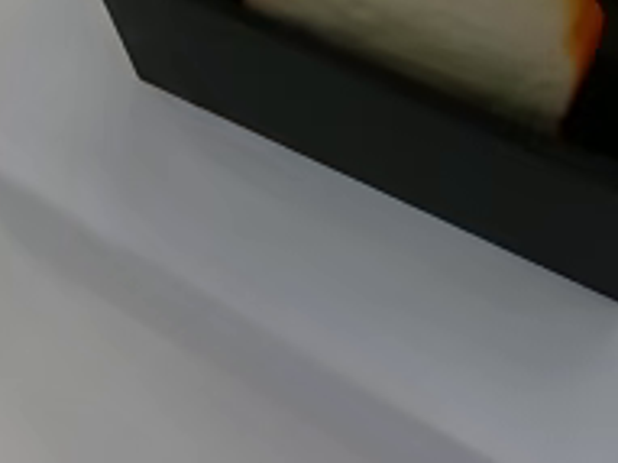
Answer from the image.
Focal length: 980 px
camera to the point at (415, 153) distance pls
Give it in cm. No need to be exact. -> 30 cm
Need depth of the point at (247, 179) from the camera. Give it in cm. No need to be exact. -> 34 cm
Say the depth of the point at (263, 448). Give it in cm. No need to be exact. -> 41 cm
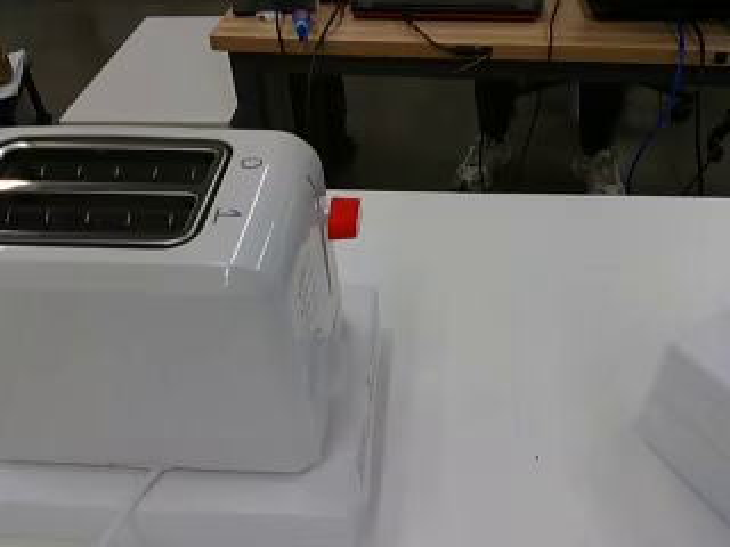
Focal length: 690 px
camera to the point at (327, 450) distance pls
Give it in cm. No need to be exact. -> 48 cm
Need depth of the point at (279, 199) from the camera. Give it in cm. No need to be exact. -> 41 cm
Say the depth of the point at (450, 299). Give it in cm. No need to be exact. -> 66 cm
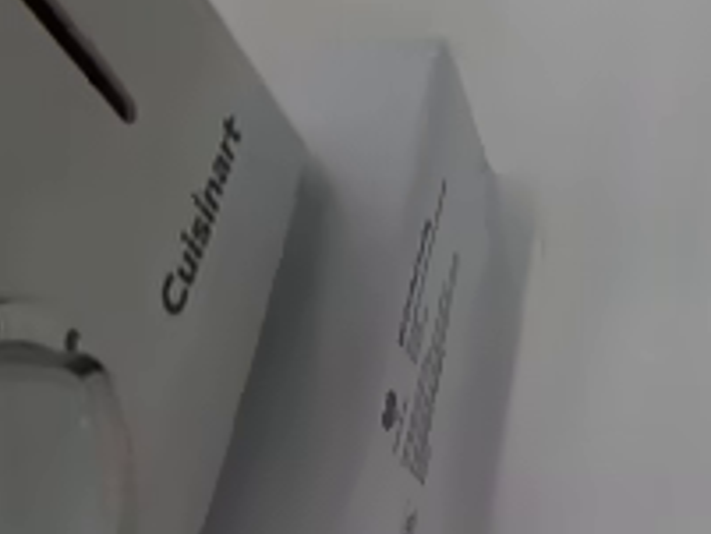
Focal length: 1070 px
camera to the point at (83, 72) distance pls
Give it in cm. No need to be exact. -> 17 cm
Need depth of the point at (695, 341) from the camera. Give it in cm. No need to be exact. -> 25 cm
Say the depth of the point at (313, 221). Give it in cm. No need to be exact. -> 24 cm
